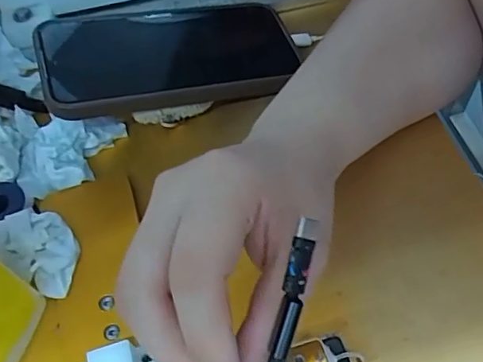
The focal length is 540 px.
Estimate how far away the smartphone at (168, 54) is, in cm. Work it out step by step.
Edges: (39, 73), (298, 53)
Actual size across the view ≈ 16.4 cm
Size in the image = √((298 - 39)² + (73 - 53)²) = 260 px
Distance from the camera = focal length · actual size / size in the image = 540 · 16.4 / 260 = 34.1 cm
